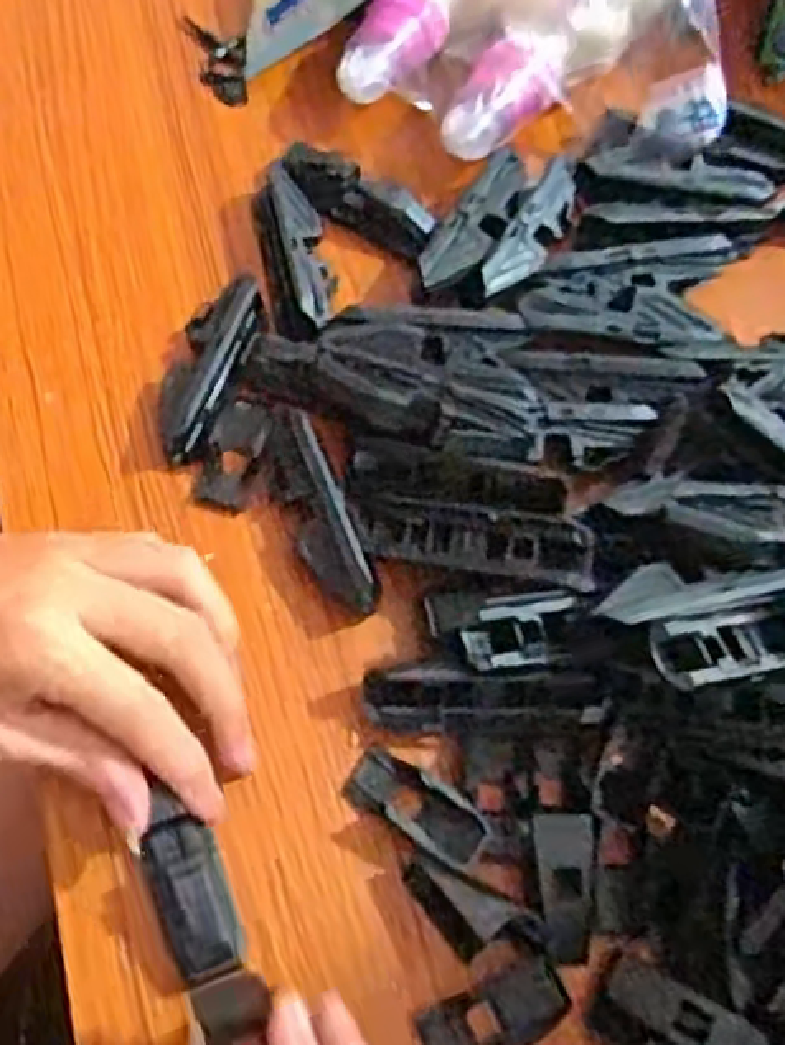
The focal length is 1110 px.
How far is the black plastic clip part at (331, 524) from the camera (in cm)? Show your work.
Edge pixels: (275, 407), (361, 619)
Actual span ≈ 7.6 cm
Apparent span = √((361 - 275)² + (619 - 407)²) = 229 px
Distance from the camera = focal length · actual span / apparent span = 1110 · 7.6 / 229 = 36.8 cm
